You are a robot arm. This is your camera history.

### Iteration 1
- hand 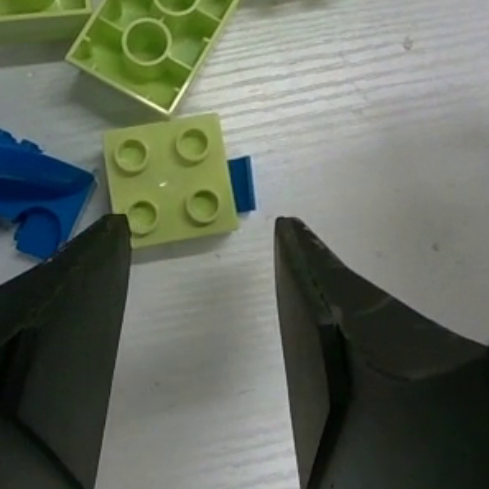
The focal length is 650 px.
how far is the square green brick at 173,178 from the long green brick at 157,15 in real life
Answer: Straight line: 45 mm.
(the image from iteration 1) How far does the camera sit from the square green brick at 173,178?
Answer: About 168 mm.

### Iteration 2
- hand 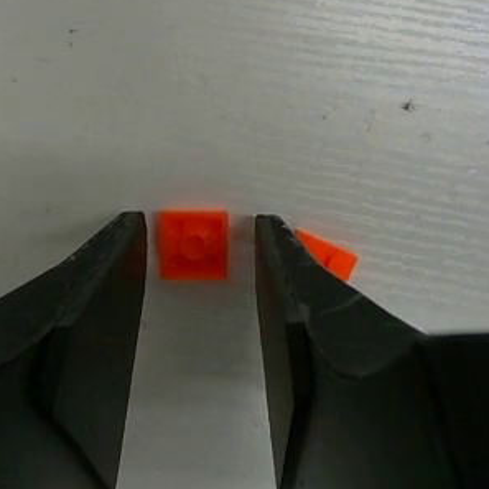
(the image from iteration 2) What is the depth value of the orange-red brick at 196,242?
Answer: It's roughly 153 mm from the lens.
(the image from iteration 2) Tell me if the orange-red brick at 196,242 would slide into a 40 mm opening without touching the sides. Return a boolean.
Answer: True
